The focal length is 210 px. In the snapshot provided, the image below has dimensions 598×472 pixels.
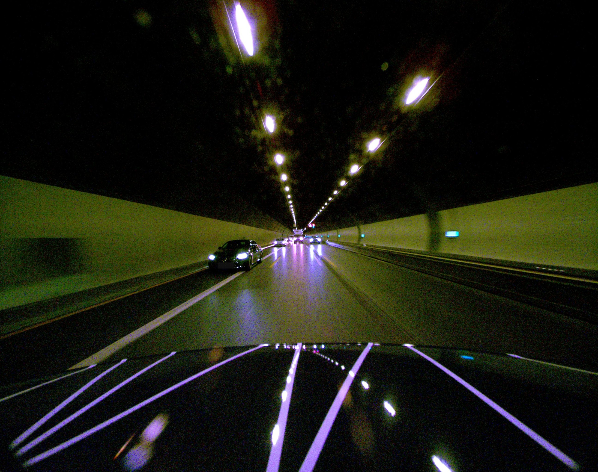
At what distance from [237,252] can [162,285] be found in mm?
3292

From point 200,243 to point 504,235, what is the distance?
56.4ft

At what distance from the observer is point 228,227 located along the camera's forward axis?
63.6 ft

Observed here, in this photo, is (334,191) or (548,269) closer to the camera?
(548,269)

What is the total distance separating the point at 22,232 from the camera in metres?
5.15

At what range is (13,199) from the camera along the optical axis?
4897 millimetres

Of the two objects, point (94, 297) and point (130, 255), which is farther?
point (130, 255)

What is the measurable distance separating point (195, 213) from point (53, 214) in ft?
24.1

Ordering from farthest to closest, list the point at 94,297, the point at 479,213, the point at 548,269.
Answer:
1. the point at 479,213
2. the point at 548,269
3. the point at 94,297

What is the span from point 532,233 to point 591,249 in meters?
1.96

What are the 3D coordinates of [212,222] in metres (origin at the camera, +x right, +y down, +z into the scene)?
(-6.61, -1.17, 15.89)

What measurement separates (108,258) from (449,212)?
17.9 m

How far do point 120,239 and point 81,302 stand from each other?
3030mm

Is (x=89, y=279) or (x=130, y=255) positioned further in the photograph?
(x=130, y=255)

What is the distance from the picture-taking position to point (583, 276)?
6.85m

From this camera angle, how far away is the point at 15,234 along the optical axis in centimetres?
501

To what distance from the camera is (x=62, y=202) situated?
5.89 meters

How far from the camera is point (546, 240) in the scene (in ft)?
28.1

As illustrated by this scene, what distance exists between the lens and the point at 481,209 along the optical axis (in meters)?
11.4

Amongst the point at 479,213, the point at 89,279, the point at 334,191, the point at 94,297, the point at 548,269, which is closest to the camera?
the point at 94,297

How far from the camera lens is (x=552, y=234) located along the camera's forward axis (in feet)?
27.4

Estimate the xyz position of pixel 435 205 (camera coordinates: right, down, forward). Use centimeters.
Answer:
(961, -233, 1497)

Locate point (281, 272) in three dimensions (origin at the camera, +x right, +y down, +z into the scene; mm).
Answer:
(-871, 1601, 9706)
